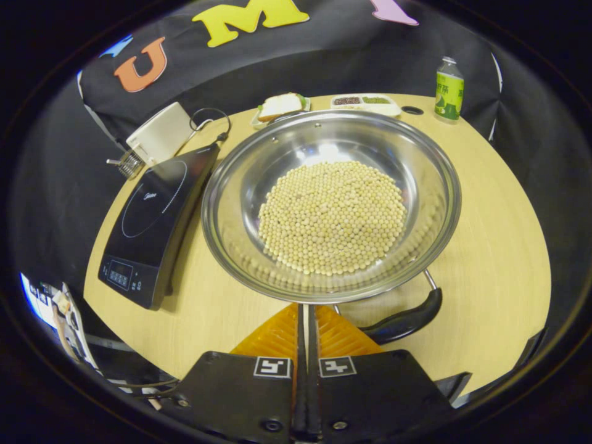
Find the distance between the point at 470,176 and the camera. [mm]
Maybe 224 millimeters.

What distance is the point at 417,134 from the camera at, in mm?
That's 167 millimeters.

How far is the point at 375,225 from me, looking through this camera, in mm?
The depth is 193 millimeters.

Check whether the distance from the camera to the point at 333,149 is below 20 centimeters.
No

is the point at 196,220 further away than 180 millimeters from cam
Yes

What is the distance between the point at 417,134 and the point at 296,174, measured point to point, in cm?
Approximately 16.0 centimeters.

